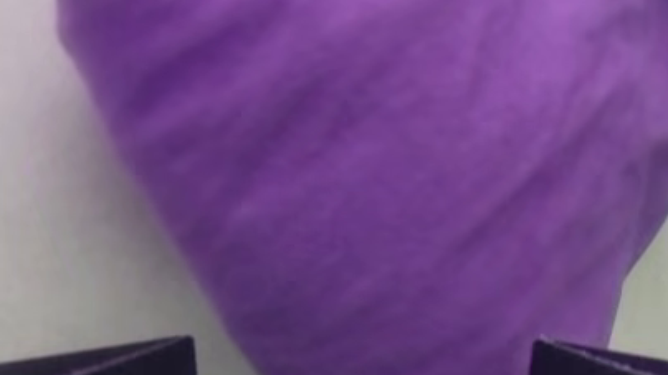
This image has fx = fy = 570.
Prompt: please estimate depth for the shirt located at (x=434, y=118)
Give it in cm. No need to be exact. Format: JSON
Response: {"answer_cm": 10}

Prompt: For this image, determine the depth of the surface at (x=412, y=98). Give it in cm. No need to be exact. Format: JSON
Response: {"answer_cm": 10}

Prompt: Estimate the distance that separates the shirt located at (x=434, y=118) and the surface at (x=324, y=18). Give it in cm. No need to be exact. Format: JSON
Response: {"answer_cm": 3}

Prompt: the depth at the surface at (x=410, y=169)? Give it in cm. No need to be exact. Format: JSON
Response: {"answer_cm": 10}

Prompt: Estimate the distance from the camera to the surface at (x=9, y=65). Give it in cm. No need to be exact. Format: JSON
Response: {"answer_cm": 10}

Prompt: Find the distance between the surface at (x=324, y=18) and the camera. Give it in cm. No need to be exact. Format: JSON
Response: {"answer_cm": 9}

Prompt: Give me the depth of the surface at (x=382, y=28). Give it in cm. No need to be exact. Format: JSON
Response: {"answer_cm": 9}

Prompt: Quick check: how far is the surface at (x=361, y=189) from the surface at (x=412, y=98)? Give it in cm. No need to be exact. Format: JSON
Response: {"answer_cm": 2}

